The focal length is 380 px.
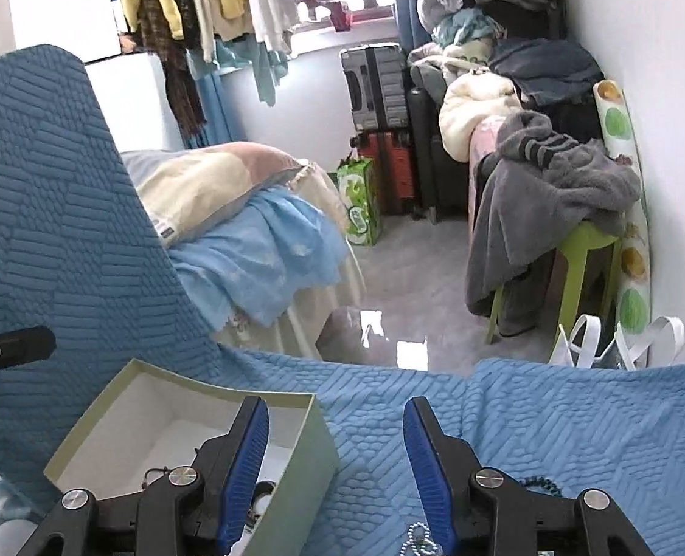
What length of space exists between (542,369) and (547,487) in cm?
16.0

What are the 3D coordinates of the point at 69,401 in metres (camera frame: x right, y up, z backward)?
(-0.290, -0.125, -0.302)

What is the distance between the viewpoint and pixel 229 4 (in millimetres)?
1142

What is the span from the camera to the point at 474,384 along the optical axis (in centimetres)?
39.1

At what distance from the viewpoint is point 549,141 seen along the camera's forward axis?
28.15 inches

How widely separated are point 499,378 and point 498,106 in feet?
2.990

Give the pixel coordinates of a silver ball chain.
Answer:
(423, 552)

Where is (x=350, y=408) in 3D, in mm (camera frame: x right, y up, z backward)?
(9, -149, -410)

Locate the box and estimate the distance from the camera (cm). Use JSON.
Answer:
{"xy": [298, 503], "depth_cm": 25.7}

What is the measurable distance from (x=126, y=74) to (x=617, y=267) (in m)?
2.640

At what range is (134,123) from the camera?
1963 millimetres

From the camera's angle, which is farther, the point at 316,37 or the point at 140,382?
the point at 316,37

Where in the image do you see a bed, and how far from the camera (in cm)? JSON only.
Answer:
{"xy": [237, 220], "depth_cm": 63.2}

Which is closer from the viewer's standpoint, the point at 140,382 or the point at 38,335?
the point at 38,335

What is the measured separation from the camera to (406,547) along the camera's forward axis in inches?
10.10

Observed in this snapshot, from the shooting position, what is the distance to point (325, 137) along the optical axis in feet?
7.424

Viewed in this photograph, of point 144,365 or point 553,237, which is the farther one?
point 553,237

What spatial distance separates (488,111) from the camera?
39.49 inches

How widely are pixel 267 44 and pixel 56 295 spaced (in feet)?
3.711

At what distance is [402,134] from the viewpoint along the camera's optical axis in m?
1.579

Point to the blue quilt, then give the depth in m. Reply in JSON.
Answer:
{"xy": [608, 439], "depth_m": 0.300}
